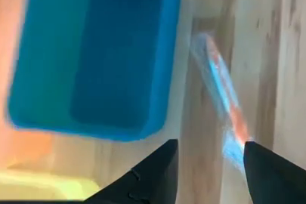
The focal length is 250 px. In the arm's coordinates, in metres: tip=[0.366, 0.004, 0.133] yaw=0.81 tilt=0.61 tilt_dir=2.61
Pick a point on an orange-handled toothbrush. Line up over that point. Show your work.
Orange-handled toothbrush: pixel (222, 88)
Where the gripper would land: (222, 165)
Offset right in the picture ≈ 0.002 m
Offset up in the picture ≈ 0.071 m
Picture right, in the arm's axes = (cos(yaw), sin(yaw)) = (cos(0.81), sin(0.81)) = (0.689, 0.724)
Picture up, in the arm's axes = (-sin(yaw), cos(yaw)) = (-0.724, 0.689)
Move = offset right × picture right + offset up × picture up = 0.002 × (0.689, 0.724) + 0.071 × (-0.724, 0.689) = (-0.050, 0.050) m
Target = tip + move = (0.366, 0.004) + (-0.050, 0.050) = (0.316, 0.054) m
Distance to move = √((-0.050)² + 0.050²) = 0.071 m
Already lined up (within 0.02 m)? 0.071 ≥ 0.02, so no
